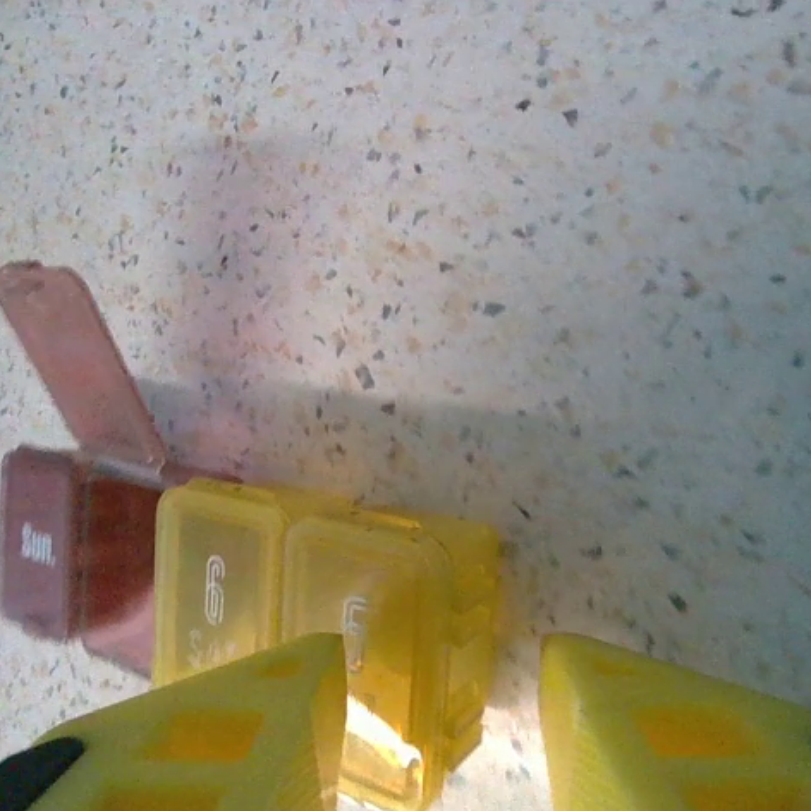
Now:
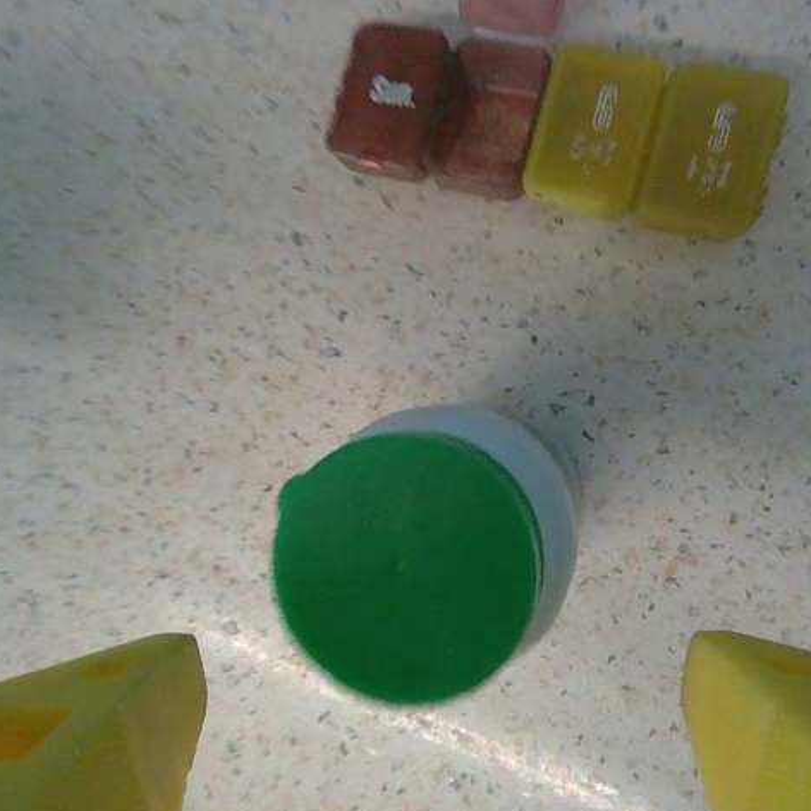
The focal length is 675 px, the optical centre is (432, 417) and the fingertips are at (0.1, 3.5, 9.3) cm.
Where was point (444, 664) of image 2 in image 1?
out of view
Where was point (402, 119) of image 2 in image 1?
[47, 580]
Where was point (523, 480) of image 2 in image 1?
out of view
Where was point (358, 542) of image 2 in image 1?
out of view
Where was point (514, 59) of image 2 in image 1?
[135, 500]
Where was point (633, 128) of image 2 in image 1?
[250, 619]
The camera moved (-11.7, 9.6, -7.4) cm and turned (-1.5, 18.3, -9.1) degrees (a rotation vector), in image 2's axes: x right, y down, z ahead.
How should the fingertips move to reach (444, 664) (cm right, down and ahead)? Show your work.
Same point in image 1: out of view, so can't triangulate
Depth ≈ 9.4 cm
Right of the camera = (x − centre x) × depth / focal length = (444 − 432) × 9.4 / 675 = 0.2 cm
Down from the camera = (y − centre y) × depth / focal length = (664 − 417) × 9.4 / 675 = 3.4 cm
Offset = (right, down, depth) − fingertips = (0.2, 3.4, 9.4) − (0.1, 3.5, 9.3) = (0.1, -0.1, 0.1) cm
Is that point where the fingertips would close? yes
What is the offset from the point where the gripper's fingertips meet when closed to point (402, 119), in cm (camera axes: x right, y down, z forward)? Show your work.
Same point in image 1: (47, 580)
Lens distortion: small
Corrected for the turn = (47, 580) rotated by (1.5, -18.3, 9.1) degrees = (-343, 506)
Parallax in x = -343 − 402 = -745 px
Pixels from centre = -343 − 432 = -775 px
Depth = (focal length × move right − pixels from centre × move ahead) / parallax = (675 × (-11.7) − (-775) × (-7.4)) / (-745) = (-7897.5 − 5735) / (-745) = -13632.5 / (-745) = 18.3 cm
Right of the camera = (x − centre x) × depth / focal length = (402 − 432) × 18.3 / 675 = -0.8 cm
Down from the camera = (y − centre y) × depth / focal length = (119 − 417) × 18.3 / 675 = -8.1 cm
Offset = (right, down, depth) − fingertips = (-0.8, -8.1, 18.3) − (0.1, 3.5, 9.3) = (-0.9, -11.6, 9.0) cm
Is that point where the fingertips would close? no
